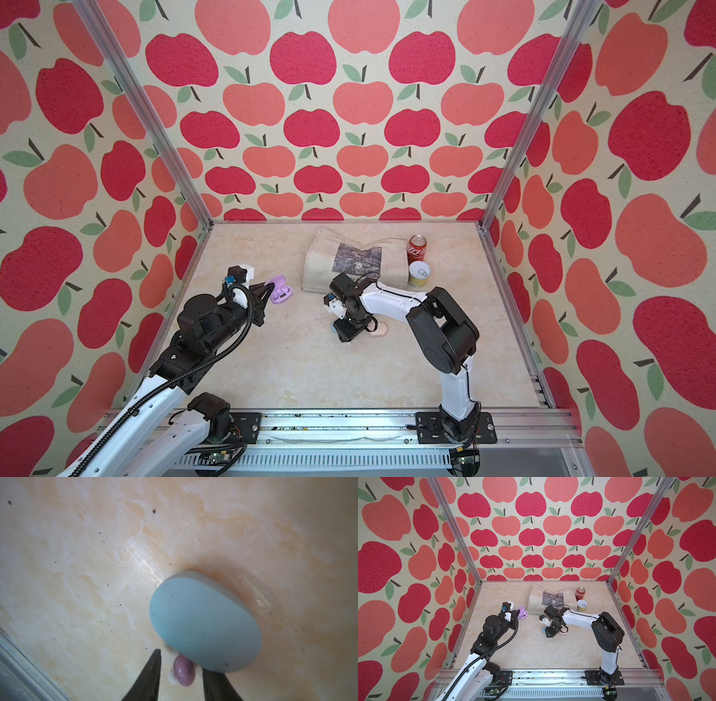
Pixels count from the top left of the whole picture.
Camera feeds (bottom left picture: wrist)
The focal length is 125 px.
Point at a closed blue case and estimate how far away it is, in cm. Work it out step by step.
Location: (205, 622)
Edges: (156, 589), (256, 657)
Apparent size = √((256 - 156)² + (657 - 589)²) = 121 px
Physical size ≈ 5.9 cm
Distance = focal length × physical size / apparent size = 125 × 5.9 / 121 = 6.1 cm
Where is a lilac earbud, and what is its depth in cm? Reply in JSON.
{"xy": [183, 672], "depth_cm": 9.0}
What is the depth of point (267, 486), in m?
0.061
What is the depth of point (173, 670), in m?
0.100
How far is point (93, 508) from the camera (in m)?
0.086
